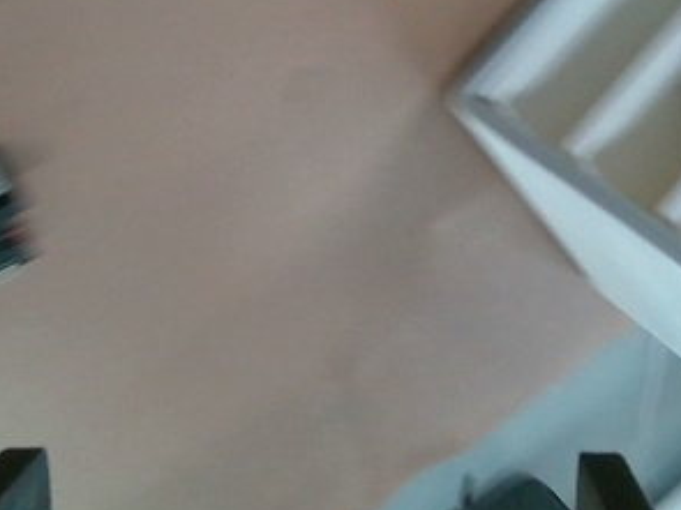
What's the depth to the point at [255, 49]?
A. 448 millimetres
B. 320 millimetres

A

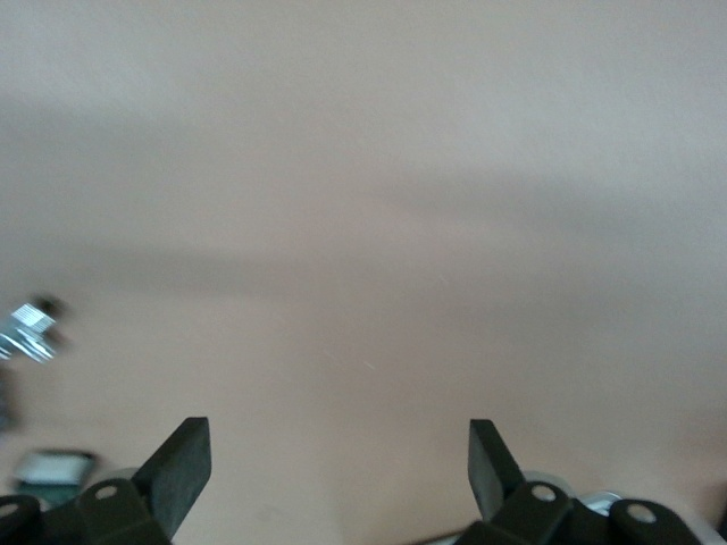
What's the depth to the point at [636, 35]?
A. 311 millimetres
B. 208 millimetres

A

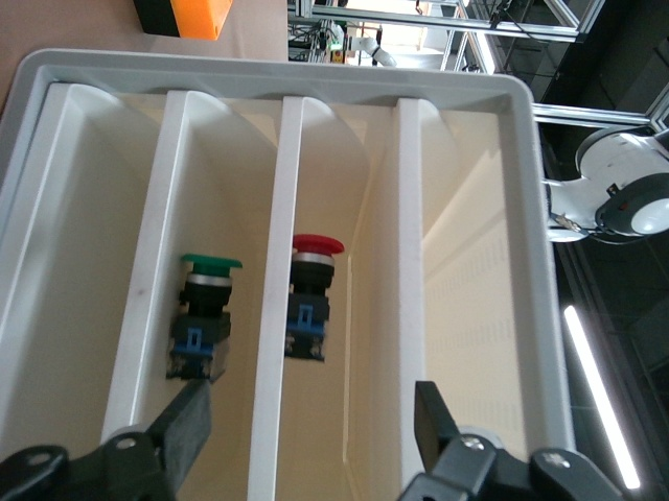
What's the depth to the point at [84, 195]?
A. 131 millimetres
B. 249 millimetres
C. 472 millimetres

B

